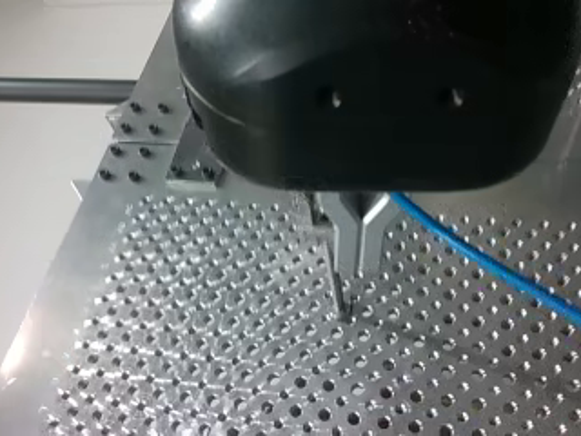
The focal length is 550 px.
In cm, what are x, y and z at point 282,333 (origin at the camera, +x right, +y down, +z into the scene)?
(-0.6, 8.6, 41.1)

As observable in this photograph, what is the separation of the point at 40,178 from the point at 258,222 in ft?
4.36

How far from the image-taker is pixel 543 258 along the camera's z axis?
0.41 m

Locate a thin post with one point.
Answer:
(342,295)

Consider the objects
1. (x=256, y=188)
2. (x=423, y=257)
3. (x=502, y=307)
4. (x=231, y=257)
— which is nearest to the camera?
(x=502, y=307)

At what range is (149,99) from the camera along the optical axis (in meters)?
0.59

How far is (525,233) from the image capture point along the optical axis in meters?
0.43

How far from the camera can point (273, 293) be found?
433 millimetres

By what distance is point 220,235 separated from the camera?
1.553 feet

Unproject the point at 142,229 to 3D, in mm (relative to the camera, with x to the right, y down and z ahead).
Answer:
(-129, 11, 491)

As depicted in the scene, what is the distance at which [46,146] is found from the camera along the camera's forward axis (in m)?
1.68

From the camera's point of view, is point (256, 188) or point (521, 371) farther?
point (256, 188)

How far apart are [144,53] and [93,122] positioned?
284mm

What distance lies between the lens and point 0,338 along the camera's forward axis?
1339 mm

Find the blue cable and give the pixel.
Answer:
(543,295)

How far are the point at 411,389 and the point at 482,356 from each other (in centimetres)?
5.5

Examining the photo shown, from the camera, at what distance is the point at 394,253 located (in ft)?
1.43

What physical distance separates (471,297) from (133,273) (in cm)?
27.2

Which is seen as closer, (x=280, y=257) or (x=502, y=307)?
(x=502, y=307)
